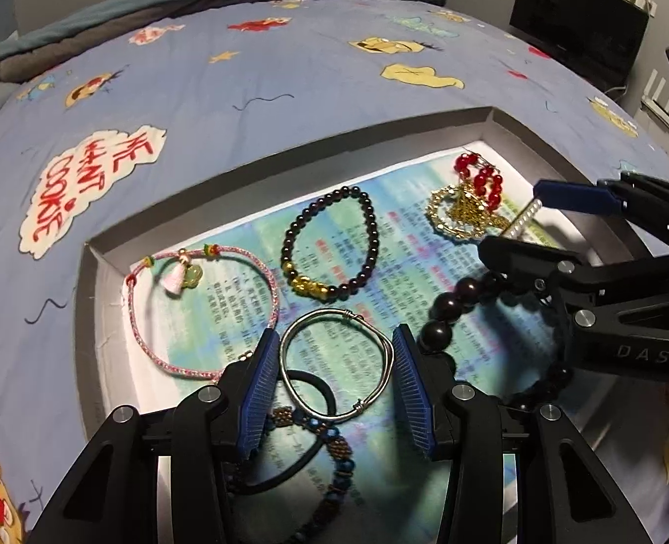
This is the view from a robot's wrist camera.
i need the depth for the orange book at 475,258 no orange book in this image
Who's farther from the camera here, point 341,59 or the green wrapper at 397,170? can't see any green wrapper
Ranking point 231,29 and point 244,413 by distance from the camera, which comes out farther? point 231,29
